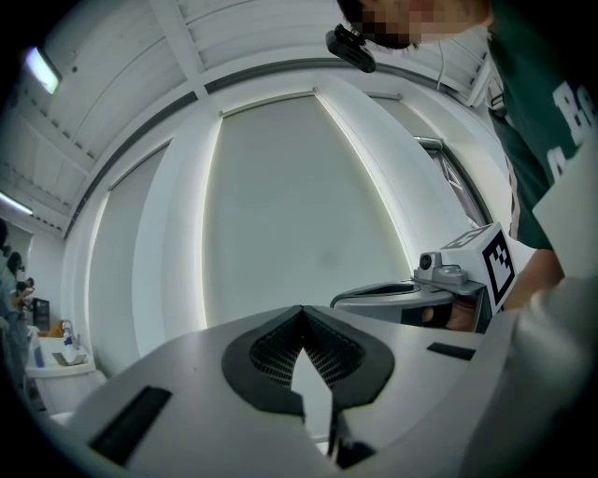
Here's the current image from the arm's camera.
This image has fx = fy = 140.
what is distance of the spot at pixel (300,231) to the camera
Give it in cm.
47.5 cm
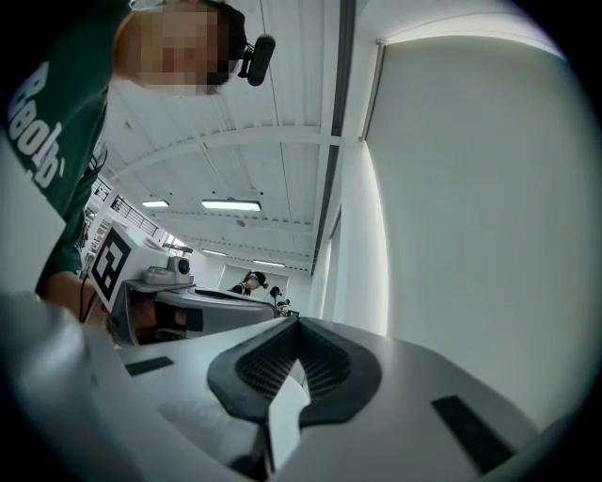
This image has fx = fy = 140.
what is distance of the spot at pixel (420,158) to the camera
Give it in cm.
33.2 cm
